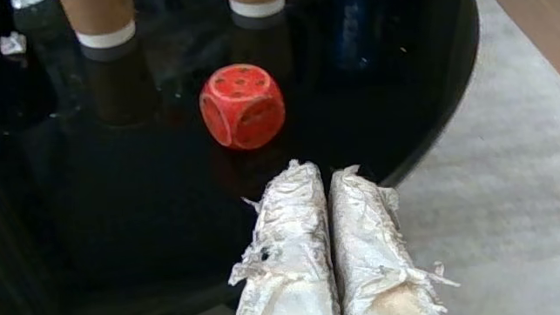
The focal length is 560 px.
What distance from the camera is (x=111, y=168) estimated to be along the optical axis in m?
0.44

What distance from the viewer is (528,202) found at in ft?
3.16

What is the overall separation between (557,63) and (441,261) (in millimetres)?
651

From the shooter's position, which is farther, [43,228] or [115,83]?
[115,83]

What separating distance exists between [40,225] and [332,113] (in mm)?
245

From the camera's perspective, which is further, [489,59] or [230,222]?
[489,59]

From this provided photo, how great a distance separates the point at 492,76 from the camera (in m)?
1.23

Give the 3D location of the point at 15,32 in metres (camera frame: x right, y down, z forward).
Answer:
(-0.268, -0.125, 0.582)

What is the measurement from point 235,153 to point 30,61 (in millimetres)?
259

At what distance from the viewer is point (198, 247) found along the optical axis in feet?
1.24

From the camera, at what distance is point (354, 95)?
1.637 feet

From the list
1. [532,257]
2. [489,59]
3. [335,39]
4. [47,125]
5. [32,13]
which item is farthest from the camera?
[489,59]

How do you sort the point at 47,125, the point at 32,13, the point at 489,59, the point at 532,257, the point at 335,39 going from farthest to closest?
the point at 489,59
the point at 532,257
the point at 32,13
the point at 335,39
the point at 47,125

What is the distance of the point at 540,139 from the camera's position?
1081 mm

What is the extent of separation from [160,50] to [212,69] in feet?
0.22

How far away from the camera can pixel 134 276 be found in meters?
0.36

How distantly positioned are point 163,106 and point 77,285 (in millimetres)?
193

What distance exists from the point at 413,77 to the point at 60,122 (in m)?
0.31

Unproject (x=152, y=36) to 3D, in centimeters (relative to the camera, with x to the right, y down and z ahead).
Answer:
(-13.0, -12.2, 59.0)

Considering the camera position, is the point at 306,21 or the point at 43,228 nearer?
the point at 43,228

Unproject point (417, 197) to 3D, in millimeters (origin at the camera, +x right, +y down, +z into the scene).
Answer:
(239, 71, 982)

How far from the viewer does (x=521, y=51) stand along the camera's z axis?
4.234 ft

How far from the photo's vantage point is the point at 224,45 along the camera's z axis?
1.866 ft
